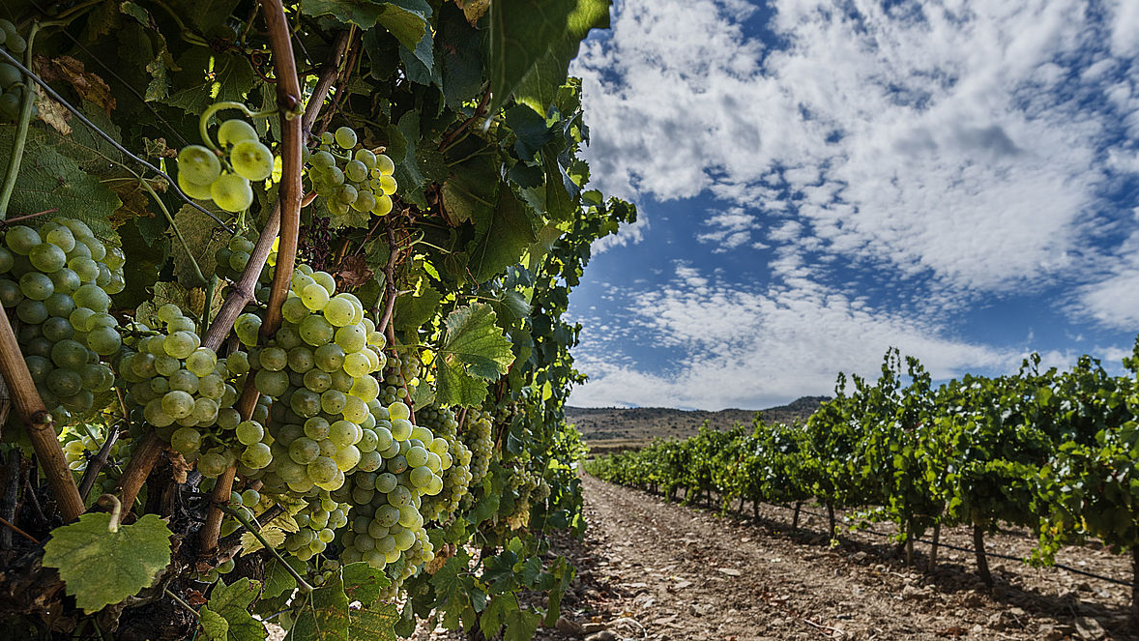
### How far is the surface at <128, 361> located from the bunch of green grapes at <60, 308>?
Around 0.054 m

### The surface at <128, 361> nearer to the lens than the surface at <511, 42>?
No

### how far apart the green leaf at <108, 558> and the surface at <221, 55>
Around 0.527 m

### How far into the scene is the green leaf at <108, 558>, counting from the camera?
Around 0.539 m

